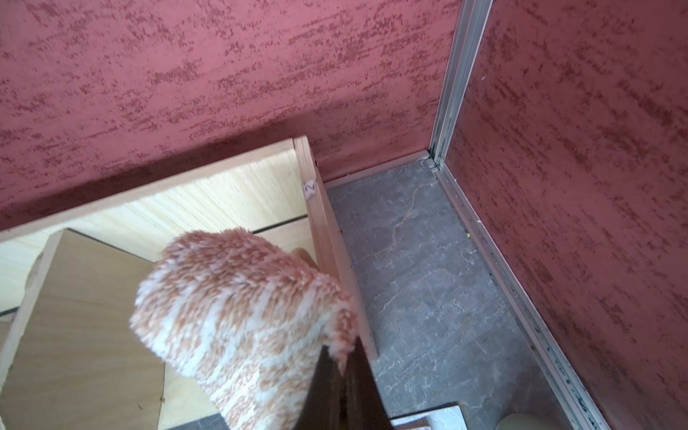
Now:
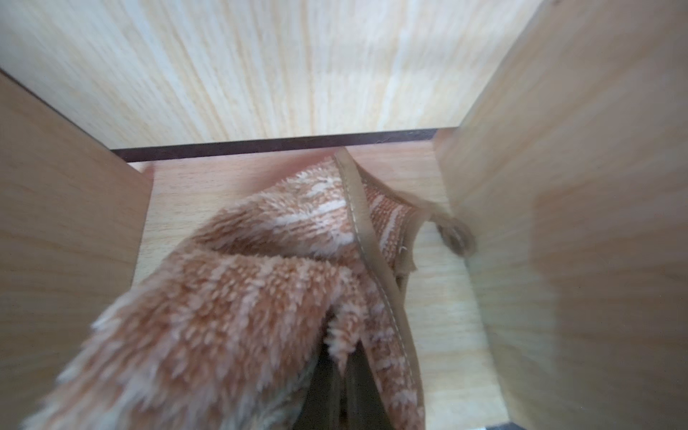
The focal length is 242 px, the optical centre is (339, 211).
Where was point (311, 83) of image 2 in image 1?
[233, 215]
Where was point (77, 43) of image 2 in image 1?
[140, 231]
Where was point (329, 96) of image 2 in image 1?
[245, 217]
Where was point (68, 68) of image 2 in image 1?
[138, 238]
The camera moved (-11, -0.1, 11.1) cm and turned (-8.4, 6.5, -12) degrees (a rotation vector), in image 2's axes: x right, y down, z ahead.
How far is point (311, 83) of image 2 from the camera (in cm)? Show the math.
In image 1: (233, 215)
Lens distortion: small, but non-square pixels can throw off triangulation
Estimated depth: about 10.3 cm
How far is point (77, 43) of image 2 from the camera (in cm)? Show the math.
In image 1: (140, 231)
Lens distortion: small, but non-square pixels can throw off triangulation
Estimated depth: about 7.8 cm
